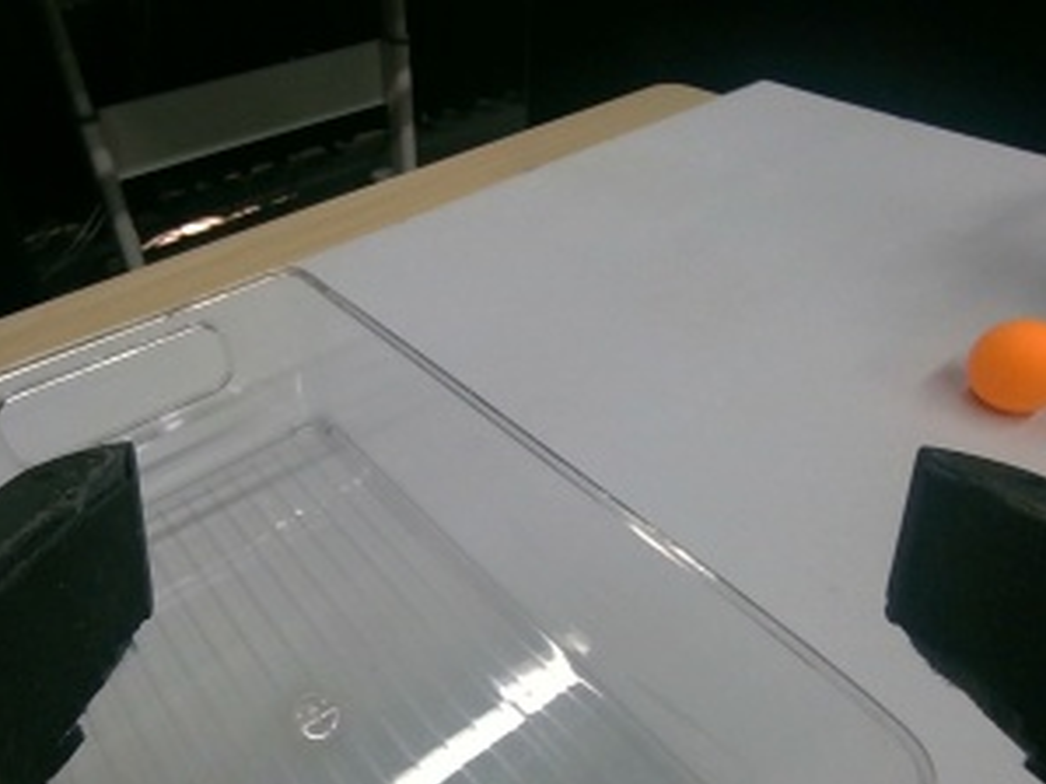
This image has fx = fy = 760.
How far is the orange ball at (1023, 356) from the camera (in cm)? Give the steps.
Real size ≈ 3.9 cm
Edge pixels: (1023, 320), (1023, 411)
Size in pixels = 411 − 320 = 91 px
Distance = focal length × real size ÷ size in pixels = 760 × 3.9 ÷ 91 = 32.6 cm
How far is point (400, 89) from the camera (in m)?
1.905
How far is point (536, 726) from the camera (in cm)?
23.8
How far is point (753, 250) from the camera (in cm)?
45.4
